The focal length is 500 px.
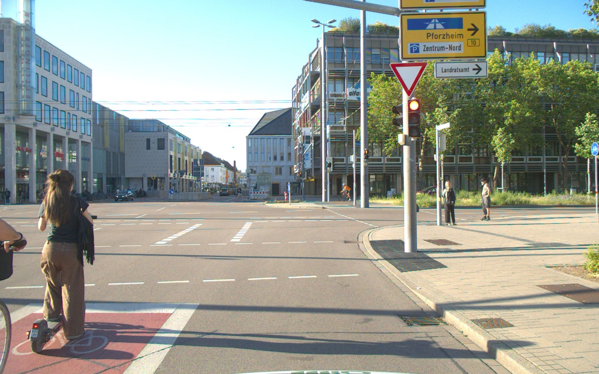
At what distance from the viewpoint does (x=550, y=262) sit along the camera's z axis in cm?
906

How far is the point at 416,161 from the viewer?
6772 centimetres

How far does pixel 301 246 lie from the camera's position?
40.3 feet

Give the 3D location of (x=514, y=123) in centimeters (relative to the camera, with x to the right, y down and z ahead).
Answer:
(2252, -623, 5407)

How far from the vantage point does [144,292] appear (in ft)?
23.2

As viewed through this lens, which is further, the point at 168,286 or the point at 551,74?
the point at 551,74

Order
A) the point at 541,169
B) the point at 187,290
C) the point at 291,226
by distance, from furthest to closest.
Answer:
the point at 541,169
the point at 291,226
the point at 187,290

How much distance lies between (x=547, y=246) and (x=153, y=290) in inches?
342

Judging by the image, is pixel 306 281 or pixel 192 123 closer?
pixel 306 281

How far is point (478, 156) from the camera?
228 ft

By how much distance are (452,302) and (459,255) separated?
440 cm

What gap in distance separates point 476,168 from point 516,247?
59.9 m

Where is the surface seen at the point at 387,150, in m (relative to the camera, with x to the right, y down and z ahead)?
(10.37, -4.02, 62.57)

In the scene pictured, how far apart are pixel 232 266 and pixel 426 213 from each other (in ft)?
58.2

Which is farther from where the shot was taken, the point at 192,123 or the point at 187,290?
the point at 192,123

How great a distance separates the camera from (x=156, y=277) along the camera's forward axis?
26.8 feet

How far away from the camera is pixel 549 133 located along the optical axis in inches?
2732

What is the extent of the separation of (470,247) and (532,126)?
52965 mm

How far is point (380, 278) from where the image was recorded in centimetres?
823

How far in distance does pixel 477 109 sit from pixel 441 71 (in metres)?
52.3

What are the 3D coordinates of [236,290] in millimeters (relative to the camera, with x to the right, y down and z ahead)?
(-975, 1471, 7296)

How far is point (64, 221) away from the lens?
4.83 m

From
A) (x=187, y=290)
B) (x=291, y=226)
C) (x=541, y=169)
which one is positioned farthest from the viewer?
(x=541, y=169)
